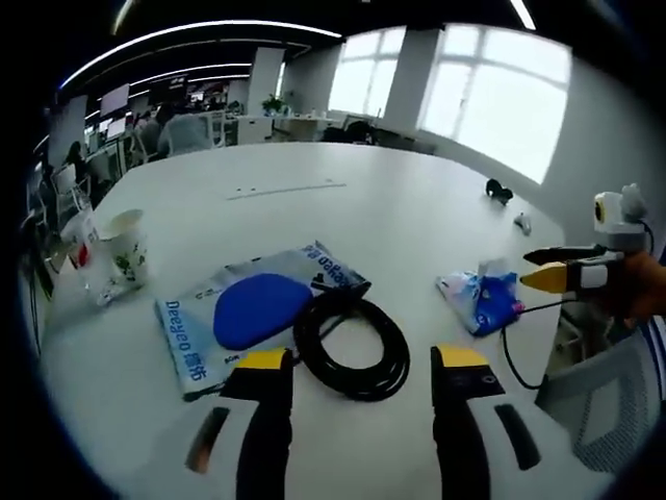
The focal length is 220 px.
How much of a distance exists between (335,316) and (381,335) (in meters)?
0.05

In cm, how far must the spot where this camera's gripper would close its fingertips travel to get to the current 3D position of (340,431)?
8.7

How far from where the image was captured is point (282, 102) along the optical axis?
266.3cm

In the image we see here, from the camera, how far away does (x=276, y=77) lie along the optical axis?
3772 millimetres

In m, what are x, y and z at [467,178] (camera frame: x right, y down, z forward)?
(0.666, -0.462, 1.118)

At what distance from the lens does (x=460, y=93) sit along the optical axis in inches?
74.04

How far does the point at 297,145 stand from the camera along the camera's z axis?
876mm

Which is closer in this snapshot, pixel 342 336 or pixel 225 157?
pixel 342 336

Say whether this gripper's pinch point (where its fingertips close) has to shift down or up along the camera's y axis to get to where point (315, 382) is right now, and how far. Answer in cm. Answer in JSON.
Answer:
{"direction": "down", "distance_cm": 5.6}

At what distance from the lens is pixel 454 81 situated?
1862 mm

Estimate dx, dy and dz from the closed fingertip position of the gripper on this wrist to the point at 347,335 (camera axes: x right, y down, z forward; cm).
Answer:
(-0.5, 2.7, 8.5)

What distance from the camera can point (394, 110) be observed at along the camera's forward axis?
2651 mm

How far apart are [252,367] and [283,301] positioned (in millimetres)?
129

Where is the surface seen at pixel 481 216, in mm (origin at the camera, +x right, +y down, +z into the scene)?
(402, -130, 609)

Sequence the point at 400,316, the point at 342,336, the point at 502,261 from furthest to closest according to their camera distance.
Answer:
1. the point at 502,261
2. the point at 400,316
3. the point at 342,336

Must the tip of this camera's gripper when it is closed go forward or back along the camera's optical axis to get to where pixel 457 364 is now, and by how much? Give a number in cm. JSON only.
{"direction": "back", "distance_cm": 3.8}

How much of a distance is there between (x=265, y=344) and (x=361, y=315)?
0.346 feet

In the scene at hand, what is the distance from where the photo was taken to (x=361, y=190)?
533 mm

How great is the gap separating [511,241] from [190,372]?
28.40 inches

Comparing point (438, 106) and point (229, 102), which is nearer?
point (438, 106)

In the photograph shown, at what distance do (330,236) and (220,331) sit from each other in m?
0.22

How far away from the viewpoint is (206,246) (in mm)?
265

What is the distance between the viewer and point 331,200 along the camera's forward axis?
44.9 cm

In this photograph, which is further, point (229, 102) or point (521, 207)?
point (229, 102)

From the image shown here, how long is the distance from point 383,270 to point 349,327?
0.363ft

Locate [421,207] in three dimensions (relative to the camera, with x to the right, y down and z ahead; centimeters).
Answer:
(16.9, -12.4, 52.7)

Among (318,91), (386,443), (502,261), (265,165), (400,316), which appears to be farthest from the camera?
(318,91)
